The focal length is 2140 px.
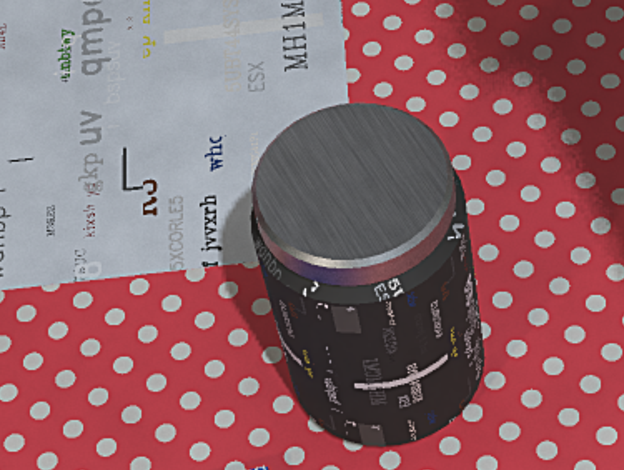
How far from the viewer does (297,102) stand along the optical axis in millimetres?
939

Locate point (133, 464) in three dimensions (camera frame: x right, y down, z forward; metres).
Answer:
(-0.070, 0.090, 0.847)

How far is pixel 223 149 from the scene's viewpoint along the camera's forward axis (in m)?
0.930

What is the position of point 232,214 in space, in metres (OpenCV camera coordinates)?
(-0.034, -0.009, 0.909)

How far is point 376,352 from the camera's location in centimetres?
77.3

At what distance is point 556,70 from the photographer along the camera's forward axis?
93.0cm

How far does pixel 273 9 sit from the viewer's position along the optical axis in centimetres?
97.1

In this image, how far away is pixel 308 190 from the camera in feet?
2.465

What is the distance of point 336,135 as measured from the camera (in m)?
0.764

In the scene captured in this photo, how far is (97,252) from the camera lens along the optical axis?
0.907 meters

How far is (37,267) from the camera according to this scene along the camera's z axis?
0.907m
